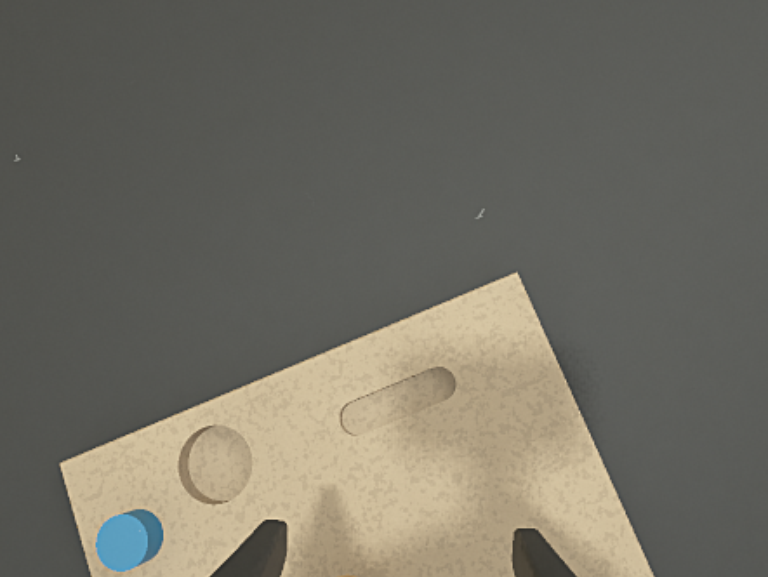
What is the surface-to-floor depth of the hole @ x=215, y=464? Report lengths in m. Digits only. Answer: 0.006
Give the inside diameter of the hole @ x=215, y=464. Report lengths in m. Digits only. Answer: 0.021
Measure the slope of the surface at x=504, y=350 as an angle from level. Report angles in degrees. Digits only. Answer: 0
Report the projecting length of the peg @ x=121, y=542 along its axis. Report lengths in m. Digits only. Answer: 0.008
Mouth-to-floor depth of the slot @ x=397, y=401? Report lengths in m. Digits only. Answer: 0.003
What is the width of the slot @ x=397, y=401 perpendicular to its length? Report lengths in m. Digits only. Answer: 0.009
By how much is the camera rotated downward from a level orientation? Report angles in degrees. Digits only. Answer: 77
